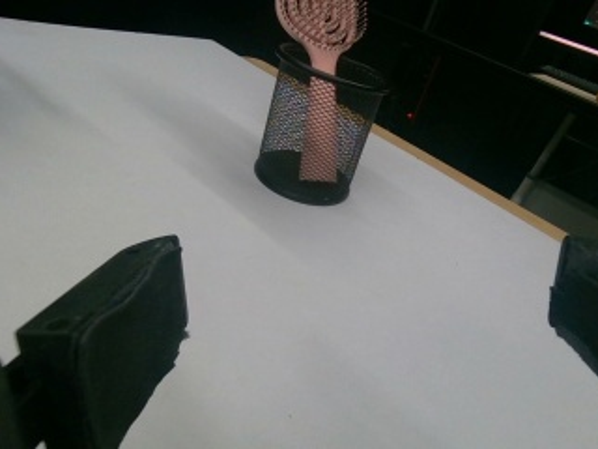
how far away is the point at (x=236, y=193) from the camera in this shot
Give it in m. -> 0.306 m
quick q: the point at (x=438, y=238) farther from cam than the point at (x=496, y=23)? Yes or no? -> no
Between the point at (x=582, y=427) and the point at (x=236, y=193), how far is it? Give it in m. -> 0.258 m
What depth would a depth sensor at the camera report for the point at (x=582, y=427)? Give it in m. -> 0.204 m
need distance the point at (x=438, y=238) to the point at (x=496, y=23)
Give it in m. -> 1.486 m
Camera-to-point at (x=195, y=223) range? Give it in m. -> 0.263 m
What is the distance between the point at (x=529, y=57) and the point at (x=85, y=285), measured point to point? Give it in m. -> 1.683 m
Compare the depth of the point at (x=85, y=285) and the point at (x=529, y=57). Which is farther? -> the point at (x=529, y=57)
